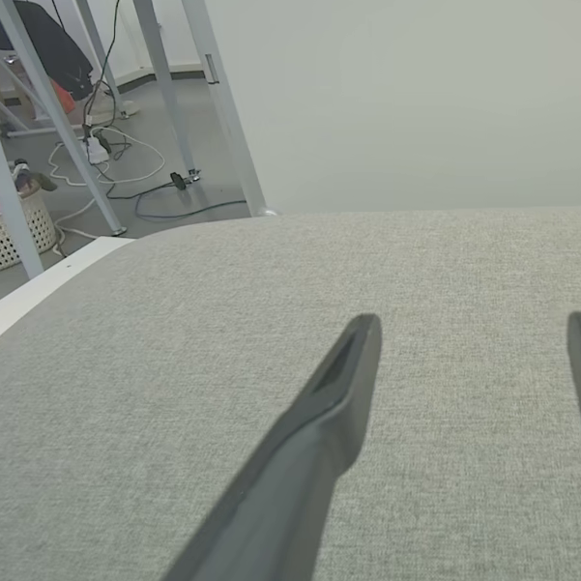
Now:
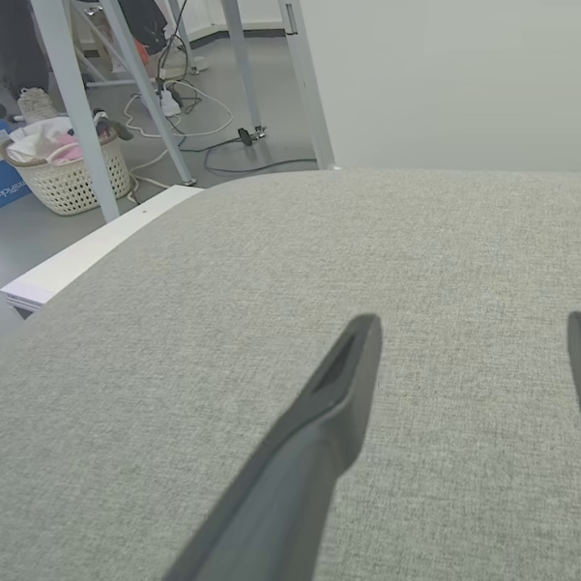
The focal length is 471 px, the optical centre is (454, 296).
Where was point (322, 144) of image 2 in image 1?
[253, 192]
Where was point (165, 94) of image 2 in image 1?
[92, 141]
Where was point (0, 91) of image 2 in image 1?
out of view
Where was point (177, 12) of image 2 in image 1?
[103, 57]
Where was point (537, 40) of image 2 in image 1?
[453, 83]
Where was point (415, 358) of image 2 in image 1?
hidden
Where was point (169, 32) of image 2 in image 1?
[95, 77]
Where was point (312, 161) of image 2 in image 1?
[246, 206]
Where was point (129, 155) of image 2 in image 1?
[53, 206]
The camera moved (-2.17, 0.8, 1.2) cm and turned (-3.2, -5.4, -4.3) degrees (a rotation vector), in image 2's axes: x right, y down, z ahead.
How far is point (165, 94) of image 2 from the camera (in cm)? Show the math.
Match in image 1: (92, 141)
Lens distortion: too large to triangulate
Estimated depth ~ 171.2 cm
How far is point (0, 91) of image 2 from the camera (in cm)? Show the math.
Match in image 1: out of view, so can't triangulate
Estimated depth ~ 180.4 cm
